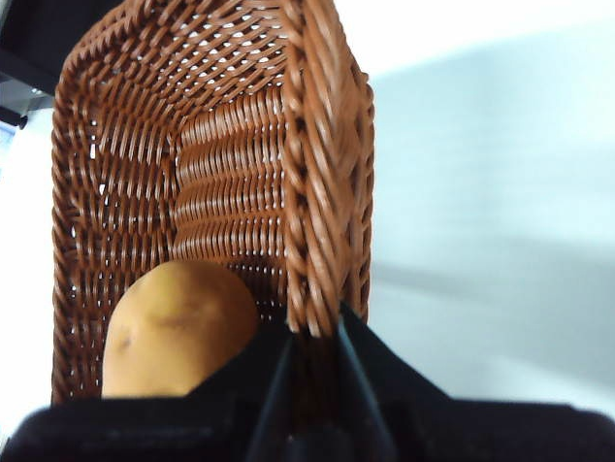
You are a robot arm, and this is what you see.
the depth at the point at column 105, row 221?
(A) 18.8 inches (B) 9.7 inches
Answer:
B
Give me the depth of the point at column 387, row 142.
(A) 12.5 inches (B) 4.6 inches (C) 7.6 inches (D) 20.8 inches
Answer:
A
How far is the point at column 327, row 102 from where the picture was taken?
(A) 2.5 inches (B) 4.4 inches
Answer:
B
How far is the point at column 421, row 150 from me, looking through this camera?
(A) 21.0 inches (B) 11.8 inches (C) 6.7 inches
Answer:
B
The point at column 325, row 302 is how far from the camera?
(A) 2.0 inches (B) 4.4 inches (C) 9.4 inches (D) 20.1 inches
Answer:
B
For this image, determine the depth of the point at column 487, row 323.
(A) 2.7 inches (B) 5.2 inches (C) 18.6 inches (D) 9.8 inches
Answer:
D
Let me know whether the point at column 465, row 67 is farther from the camera than 5 inches.
(A) No (B) Yes
Answer:
B
